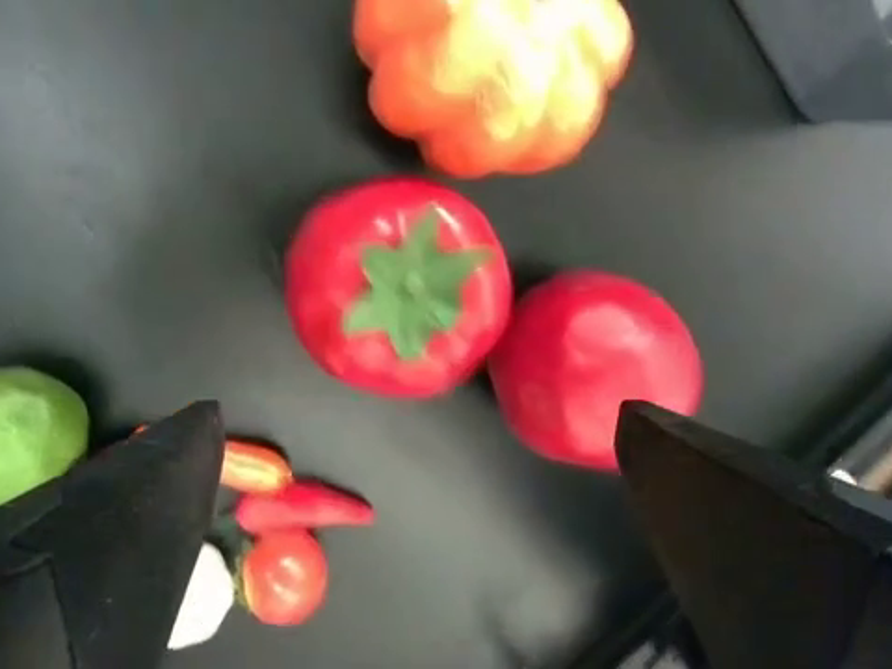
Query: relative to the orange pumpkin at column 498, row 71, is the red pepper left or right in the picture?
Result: Left.
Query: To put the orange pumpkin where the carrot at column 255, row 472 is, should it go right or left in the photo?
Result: Left.
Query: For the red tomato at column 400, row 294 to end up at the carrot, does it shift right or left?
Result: Left.
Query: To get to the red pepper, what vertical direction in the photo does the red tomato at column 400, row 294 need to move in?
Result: Down.
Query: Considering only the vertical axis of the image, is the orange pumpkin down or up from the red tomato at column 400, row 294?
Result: Up.
